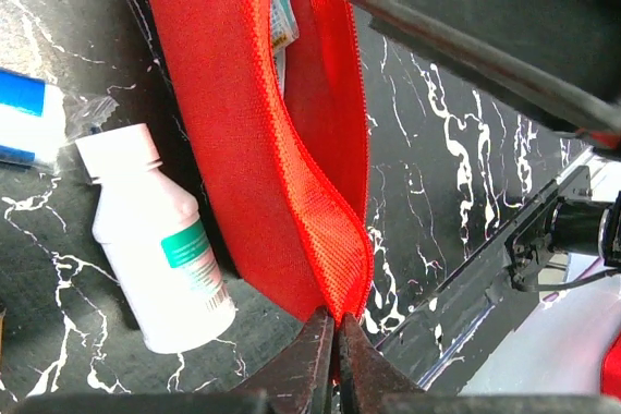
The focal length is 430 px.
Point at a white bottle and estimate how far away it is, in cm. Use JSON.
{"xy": [148, 229], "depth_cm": 17.5}
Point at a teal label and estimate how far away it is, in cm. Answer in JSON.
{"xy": [185, 245], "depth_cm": 18.4}
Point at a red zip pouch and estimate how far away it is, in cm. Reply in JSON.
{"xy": [281, 160], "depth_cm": 12.3}
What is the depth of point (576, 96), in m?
0.086
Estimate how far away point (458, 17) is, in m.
0.097
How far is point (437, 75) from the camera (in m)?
0.339
